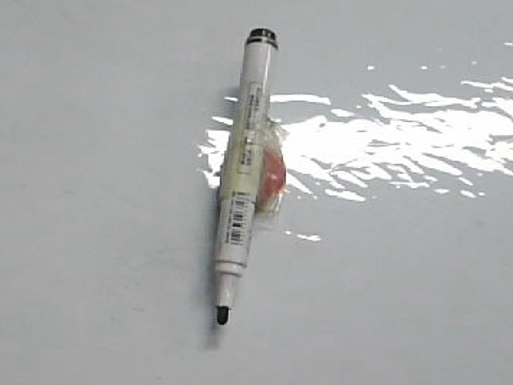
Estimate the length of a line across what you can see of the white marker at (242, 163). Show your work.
Actual size ≈ 13.5 cm
Edge pixels: (218, 320), (264, 30)
Size in the image = sqrt((264 - 218)^2 + (320 - 30)^2) = 294 px
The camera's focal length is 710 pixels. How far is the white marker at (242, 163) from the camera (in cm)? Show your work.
Distance = focal length * actual size / size in the image = 710 * 13.5 / 294 = 32.6 cm
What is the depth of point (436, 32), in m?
0.365
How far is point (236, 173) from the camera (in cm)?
31.0
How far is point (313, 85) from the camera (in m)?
0.353
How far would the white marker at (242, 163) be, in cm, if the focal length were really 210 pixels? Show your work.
Distance = focal length * actual size / size in the image = 210 * 13.5 / 294 = 9.6 cm
